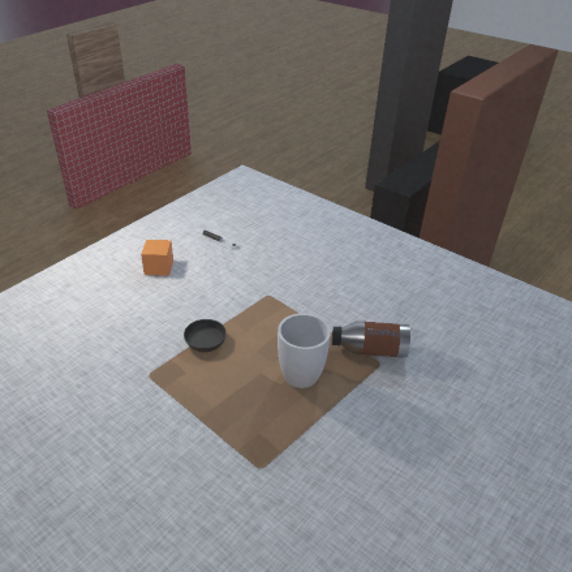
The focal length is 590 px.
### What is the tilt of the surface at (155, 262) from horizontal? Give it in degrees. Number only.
90

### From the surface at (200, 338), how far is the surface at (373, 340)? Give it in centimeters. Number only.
27.5

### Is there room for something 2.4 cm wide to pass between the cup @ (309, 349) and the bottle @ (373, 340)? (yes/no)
Yes.

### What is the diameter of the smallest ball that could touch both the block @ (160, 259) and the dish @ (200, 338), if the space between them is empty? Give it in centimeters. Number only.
15.5

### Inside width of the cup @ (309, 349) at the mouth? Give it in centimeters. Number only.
6.7

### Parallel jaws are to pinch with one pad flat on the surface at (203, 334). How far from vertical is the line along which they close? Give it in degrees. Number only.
1

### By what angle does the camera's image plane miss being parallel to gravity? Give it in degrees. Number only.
38

